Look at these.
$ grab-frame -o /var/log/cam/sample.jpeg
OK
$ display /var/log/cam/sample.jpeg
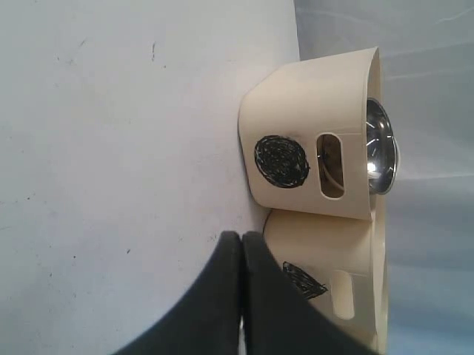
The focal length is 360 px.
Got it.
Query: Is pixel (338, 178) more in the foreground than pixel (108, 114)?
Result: no
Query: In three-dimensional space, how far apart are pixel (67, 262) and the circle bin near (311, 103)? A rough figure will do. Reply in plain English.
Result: Straight-line distance, pixel (67, 262) to the circle bin near (311, 103): 27 cm.
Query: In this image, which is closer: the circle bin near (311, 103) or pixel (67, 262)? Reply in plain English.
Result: Depth-wise, of the circle bin near (311, 103) and pixel (67, 262), the nearer is pixel (67, 262).
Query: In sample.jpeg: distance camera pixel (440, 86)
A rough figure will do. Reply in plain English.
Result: Along the camera's viewing axis, pixel (440, 86) is 67 cm out.
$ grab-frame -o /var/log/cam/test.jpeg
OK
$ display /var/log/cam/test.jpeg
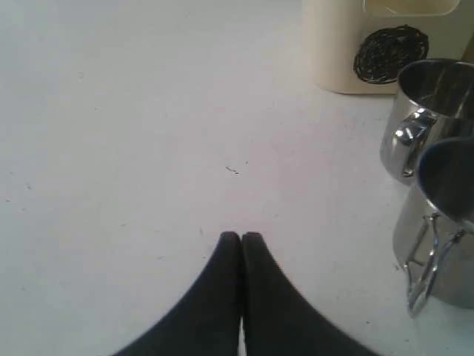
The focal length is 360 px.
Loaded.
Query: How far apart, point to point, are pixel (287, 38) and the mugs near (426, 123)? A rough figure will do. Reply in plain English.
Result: The vector from pixel (287, 38) to the mugs near (426, 123) has a length of 29 cm.
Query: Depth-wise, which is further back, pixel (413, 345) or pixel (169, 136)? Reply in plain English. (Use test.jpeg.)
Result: Ranking pixel (413, 345) and pixel (169, 136) by depth, the farther comes out as pixel (169, 136).
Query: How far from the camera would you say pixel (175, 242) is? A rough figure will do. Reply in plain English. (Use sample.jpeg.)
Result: The depth of pixel (175, 242) is 31 cm.
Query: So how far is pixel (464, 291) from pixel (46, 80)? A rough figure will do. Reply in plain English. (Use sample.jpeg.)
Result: Pixel (464, 291) and pixel (46, 80) are 92 cm apart.
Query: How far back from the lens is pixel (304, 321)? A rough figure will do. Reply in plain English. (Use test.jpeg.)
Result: Pixel (304, 321) appears at a camera distance of 7 cm.
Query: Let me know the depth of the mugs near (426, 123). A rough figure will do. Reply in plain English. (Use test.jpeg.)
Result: The depth of the mugs near (426, 123) is 26 cm.
